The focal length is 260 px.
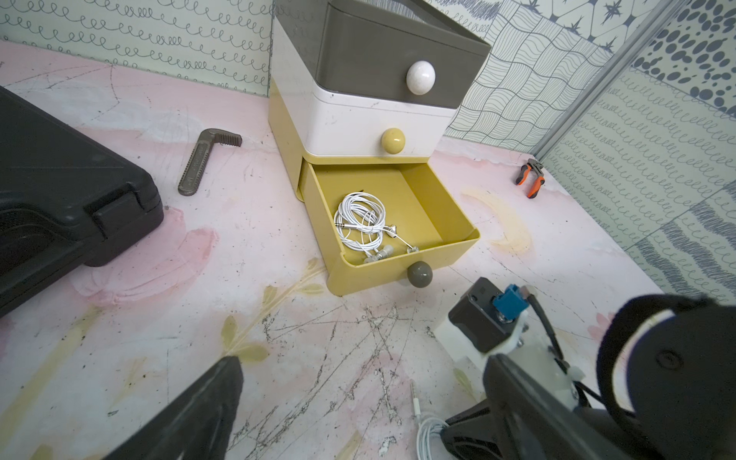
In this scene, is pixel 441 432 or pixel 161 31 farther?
pixel 161 31

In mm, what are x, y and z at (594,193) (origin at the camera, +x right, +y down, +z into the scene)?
(622, -78, 692)

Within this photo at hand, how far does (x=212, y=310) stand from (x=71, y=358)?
8.9cm

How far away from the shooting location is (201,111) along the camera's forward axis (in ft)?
1.320

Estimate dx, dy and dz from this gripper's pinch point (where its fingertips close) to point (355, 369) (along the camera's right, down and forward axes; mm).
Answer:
(-7, 76, 146)

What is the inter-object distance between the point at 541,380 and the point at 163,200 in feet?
1.205

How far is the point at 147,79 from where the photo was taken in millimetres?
408

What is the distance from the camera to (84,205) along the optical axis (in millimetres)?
191

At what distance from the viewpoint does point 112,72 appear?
0.391 meters

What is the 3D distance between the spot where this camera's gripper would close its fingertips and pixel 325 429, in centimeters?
15.3

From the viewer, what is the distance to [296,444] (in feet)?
0.638

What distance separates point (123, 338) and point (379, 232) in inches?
10.34

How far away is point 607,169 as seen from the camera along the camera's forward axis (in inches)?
26.39

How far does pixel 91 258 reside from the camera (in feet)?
0.679

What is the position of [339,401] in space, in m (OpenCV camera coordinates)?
(-0.020, 0.142, 0.221)

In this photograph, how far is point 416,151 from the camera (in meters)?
0.366

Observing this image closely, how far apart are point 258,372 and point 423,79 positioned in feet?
0.955

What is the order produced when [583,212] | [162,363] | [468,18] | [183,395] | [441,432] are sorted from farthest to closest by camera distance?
[583,212]
[468,18]
[441,432]
[162,363]
[183,395]

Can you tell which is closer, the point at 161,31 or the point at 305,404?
the point at 305,404

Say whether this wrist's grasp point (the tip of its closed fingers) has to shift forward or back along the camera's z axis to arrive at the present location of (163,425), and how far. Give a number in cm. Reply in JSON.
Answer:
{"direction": "back", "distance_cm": 3.2}

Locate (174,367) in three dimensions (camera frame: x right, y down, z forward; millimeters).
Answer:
(-146, 104, 199)

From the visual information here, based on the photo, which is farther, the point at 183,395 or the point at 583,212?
the point at 583,212

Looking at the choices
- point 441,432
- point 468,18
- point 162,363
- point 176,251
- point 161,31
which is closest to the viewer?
point 162,363

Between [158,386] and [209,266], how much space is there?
99 mm

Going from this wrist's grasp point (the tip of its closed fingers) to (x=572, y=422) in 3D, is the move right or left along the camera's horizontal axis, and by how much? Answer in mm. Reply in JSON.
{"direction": "right", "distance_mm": 52}

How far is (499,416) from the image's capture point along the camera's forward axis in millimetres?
88

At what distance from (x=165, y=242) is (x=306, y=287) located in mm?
145
